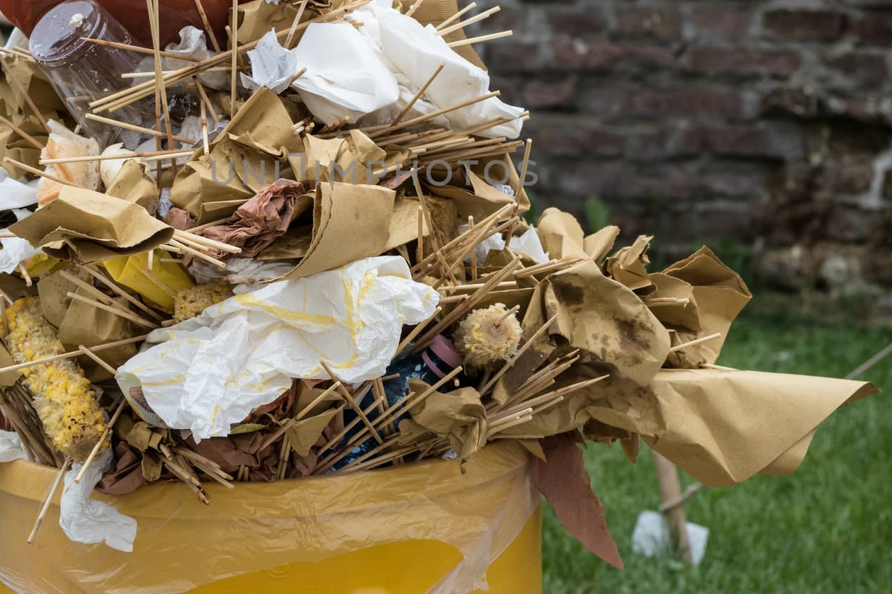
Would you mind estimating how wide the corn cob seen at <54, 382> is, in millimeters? Around 45 millimeters across.
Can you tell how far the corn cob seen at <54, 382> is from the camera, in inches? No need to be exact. Maybe 55 inches.
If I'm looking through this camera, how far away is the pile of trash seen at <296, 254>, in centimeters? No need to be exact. Estimated at 140 centimeters.
